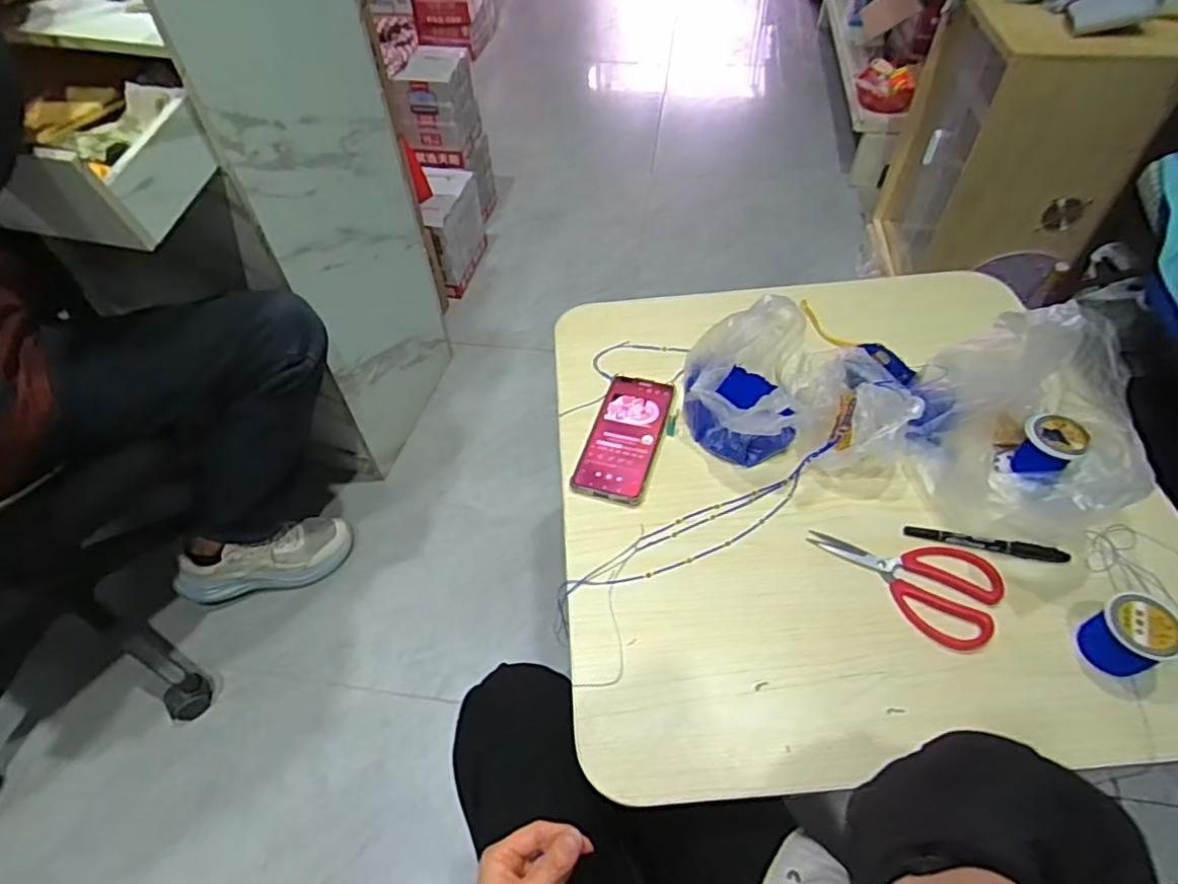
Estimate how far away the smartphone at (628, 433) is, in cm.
69.8
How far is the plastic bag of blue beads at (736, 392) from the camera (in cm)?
65.3
